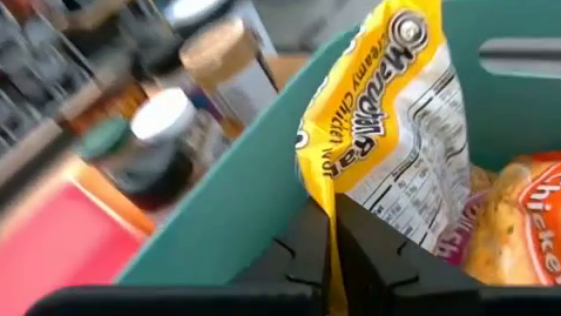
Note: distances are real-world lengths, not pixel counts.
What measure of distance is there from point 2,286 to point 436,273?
40.0cm

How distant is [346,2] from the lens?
7.997 feet

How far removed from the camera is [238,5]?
1805mm

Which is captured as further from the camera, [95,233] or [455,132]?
[95,233]

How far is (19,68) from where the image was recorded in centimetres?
187.3

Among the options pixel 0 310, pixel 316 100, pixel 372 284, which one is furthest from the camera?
pixel 0 310

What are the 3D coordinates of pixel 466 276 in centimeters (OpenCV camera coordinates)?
(3.0, 1.9, 6.1)

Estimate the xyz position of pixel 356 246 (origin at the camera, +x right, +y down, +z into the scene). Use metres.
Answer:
(0.015, 0.017, 0.075)

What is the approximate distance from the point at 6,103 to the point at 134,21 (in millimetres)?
968

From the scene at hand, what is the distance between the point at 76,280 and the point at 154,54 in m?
0.221

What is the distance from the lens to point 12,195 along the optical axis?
560mm

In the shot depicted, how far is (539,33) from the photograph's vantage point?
153 millimetres

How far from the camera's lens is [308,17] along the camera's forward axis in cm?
256.2

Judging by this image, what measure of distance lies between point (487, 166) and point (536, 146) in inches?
1.41

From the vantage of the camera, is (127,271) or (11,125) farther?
(11,125)

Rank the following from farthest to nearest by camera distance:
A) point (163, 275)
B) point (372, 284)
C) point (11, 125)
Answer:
point (11, 125) → point (163, 275) → point (372, 284)

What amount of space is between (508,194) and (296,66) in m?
0.214

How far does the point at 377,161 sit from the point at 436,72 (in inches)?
1.54

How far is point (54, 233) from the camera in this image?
0.362 meters

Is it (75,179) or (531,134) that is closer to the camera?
(531,134)

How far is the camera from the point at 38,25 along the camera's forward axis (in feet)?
6.198

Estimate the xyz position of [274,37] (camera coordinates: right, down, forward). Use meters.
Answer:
(-0.043, -0.832, 2.588)

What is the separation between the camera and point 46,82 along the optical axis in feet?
6.479
